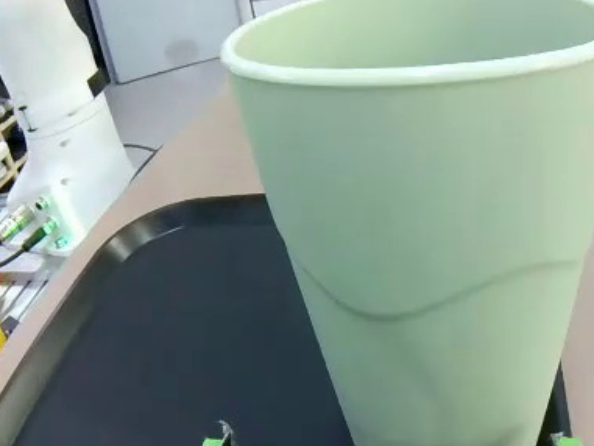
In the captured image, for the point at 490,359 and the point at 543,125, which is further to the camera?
the point at 490,359

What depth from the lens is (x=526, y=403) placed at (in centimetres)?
13.8

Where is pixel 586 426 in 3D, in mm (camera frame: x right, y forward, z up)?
(113, 192, -79)

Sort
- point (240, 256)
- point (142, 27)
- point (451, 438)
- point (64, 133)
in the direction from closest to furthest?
point (451, 438) → point (240, 256) → point (64, 133) → point (142, 27)

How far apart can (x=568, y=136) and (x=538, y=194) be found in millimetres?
12

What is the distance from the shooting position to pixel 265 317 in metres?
0.29

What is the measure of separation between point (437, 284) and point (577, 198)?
32 mm

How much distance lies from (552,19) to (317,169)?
77mm

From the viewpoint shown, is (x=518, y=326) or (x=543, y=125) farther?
(x=518, y=326)

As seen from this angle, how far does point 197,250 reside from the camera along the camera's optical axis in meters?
0.35

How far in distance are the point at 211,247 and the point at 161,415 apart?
0.425 feet

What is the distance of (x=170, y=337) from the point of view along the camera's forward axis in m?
0.29

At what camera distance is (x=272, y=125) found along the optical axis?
10.0 centimetres

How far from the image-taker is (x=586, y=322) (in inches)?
9.38

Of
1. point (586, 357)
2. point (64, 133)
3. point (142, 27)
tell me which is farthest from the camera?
point (142, 27)

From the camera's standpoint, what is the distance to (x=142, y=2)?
3.81 m

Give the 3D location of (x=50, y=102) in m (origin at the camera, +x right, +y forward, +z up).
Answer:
(-0.273, 0.581, 0.138)

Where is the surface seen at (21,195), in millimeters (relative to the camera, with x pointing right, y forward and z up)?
(-346, 657, 42)

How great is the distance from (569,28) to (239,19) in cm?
399.4

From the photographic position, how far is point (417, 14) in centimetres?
15.0

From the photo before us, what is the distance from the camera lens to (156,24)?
389.7cm

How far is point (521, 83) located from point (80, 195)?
2.043 ft

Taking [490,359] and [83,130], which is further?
[83,130]
